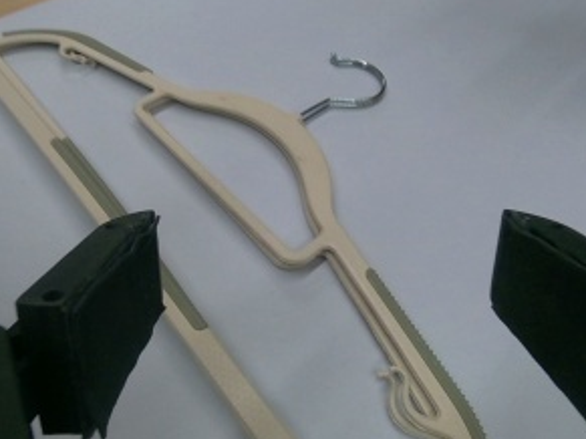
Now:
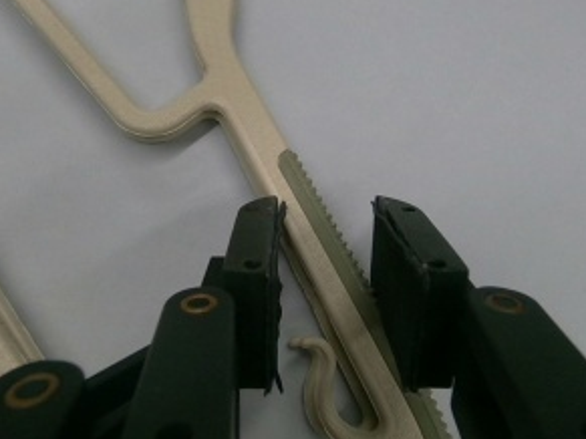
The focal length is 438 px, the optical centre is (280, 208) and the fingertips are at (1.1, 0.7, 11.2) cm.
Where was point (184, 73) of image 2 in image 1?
[307, 231]
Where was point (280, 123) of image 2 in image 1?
[364, 255]
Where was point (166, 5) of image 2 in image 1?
[295, 195]
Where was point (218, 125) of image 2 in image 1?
[326, 259]
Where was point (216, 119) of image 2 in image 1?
[325, 256]
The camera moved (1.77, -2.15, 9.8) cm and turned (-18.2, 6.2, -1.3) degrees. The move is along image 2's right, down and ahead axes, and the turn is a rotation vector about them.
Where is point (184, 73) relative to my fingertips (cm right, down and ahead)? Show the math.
Same point in image 1: (307, 231)
Lens distortion: small
With the camera's turn undone = (307, 231) rotated by (18.2, -6.2, 1.3) degrees = (260, 89)
Shift in x = 260 − 184 = 76 px
Pixels from centre = 260 − 280 = -20 px
Depth = (focal length × move right − pixels from centre × move ahead) / shift = (438 × 1.77 − (-20) × 9.8) / 76 = (775.26 − (-196)) / 76 = 971.26 / 76 = 12.8 cm
Right of the camera = (x − centre x) × depth / focal length = (184 − 280) × 12.8 / 438 = -2.8 cm
Down from the camera = (y − centre y) × depth / focal length = (73 − 208) × 12.8 / 438 = -3.9 cm
From the fingertips = (right, down, depth) − fingertips = (-2.8, -3.9, 12.8) − (1.1, 0.7, 11.2) = (-3.9, -4.6, 1.6) cm
Between the fingers? no
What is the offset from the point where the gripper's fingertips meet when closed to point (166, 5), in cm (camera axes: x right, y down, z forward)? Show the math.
Same point in image 1: (295, 195)
Lens distortion: small
With the camera's turn undone = (295, 195) rotated by (18.2, -6.2, 1.3) degrees = (249, 49)
Shift in x = 249 − 166 = 83 px
Pixels from centre = 249 − 280 = -31 px
Depth = (focal length × move right − pixels from centre × move ahead) / shift = (438 × 1.77 − (-31) × 9.8) / 83 = (775.26 − (-303.8)) / 83 = 1079.06 / 83 = 13.0 cm
Right of the camera = (x − centre x) × depth / focal length = (166 − 280) × 13.0 / 438 = -3.4 cm
Down from the camera = (y − centre y) × depth / focal length = (5 − 208) × 13.0 / 438 = -6.0 cm
From the fingertips = (right, down, depth) − fingertips = (-3.4, -6.0, 13.0) − (1.1, 0.7, 11.2) = (-4.5, -6.7, 1.8) cm
Between the fingers? no
